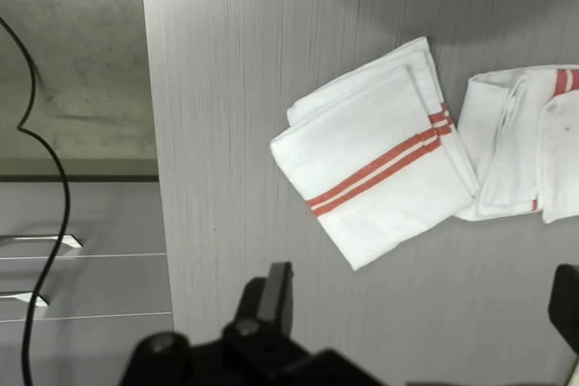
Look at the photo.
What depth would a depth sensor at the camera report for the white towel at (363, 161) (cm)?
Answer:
45.6
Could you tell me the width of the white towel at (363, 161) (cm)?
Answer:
14.2
